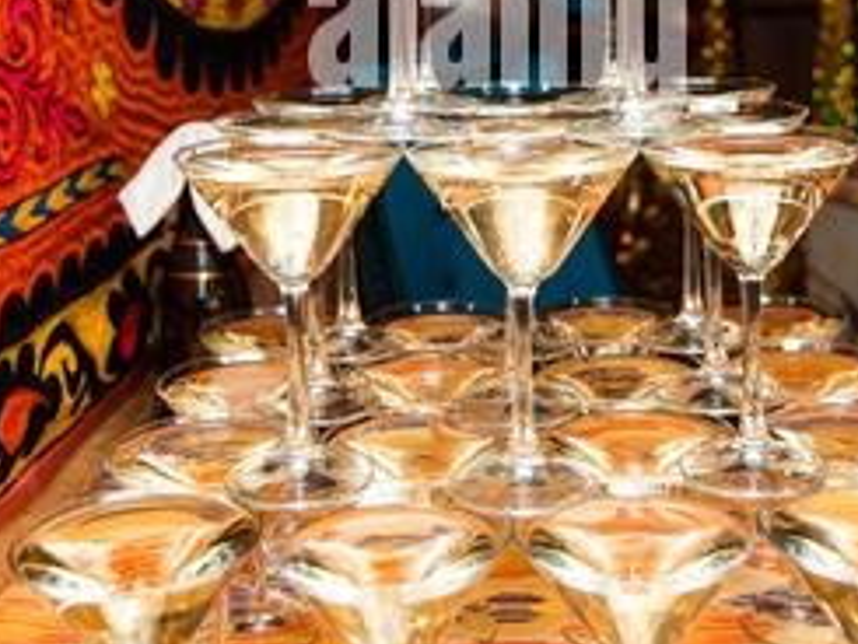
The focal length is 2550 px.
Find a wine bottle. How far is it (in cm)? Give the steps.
Location: (194, 288)
Edges: (183, 362), (190, 197)
Apparent span = sqrt((190 - 183)^2 + (362 - 197)^2) = 165 px
Actual span ≈ 10.4 cm
Depth = focal length * actual span / apparent span = 2550 * 10.4 / 165 = 160.7 cm
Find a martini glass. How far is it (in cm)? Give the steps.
Location: (523, 246)
Edges: (516, 516), (520, 106)
Apparent span = sqrt((520 - 516)^2 + (516 - 106)^2) = 410 px
Actual span ≈ 19.3 cm
Depth = focal length * actual span / apparent span = 2550 * 19.3 / 410 = 120.0 cm
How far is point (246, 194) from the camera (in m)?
1.18
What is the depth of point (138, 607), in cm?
103.7
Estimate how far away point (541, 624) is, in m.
1.27
